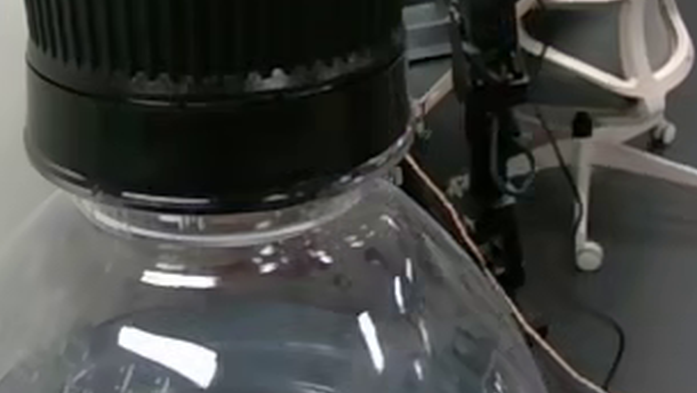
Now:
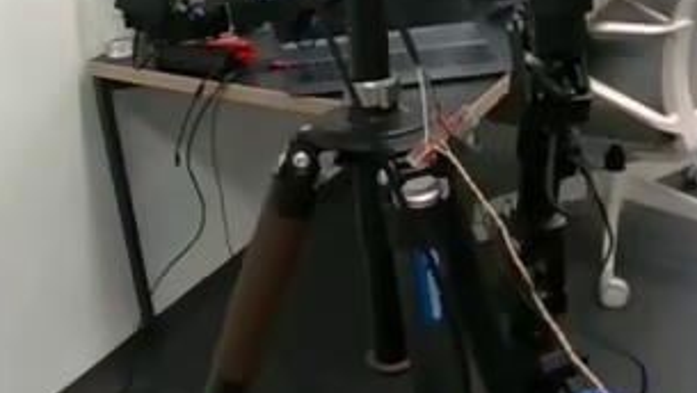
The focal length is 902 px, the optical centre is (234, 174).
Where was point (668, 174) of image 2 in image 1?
[634, 136]
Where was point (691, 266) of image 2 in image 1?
[661, 224]
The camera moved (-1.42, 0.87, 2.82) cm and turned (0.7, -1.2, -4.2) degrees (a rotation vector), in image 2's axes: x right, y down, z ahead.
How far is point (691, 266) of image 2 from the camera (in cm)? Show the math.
In image 1: (661, 224)
Lens distortion: small
Without the rotation = (661, 224) rotated by (-0.7, 1.2, 4.2) degrees = (679, 268)
Disparity in x = 679 − 691 = -12 px
Pixels from centre = 679 − 234 = 445 px
Depth = (focal length × move right − pixels from centre × move ahead) / disparity = (902 × (-1.42) − 445 × 2.82) / (-12) = (-1280.84 − 1254.9) / (-12) = -2535.74 / (-12) = 211.3 cm
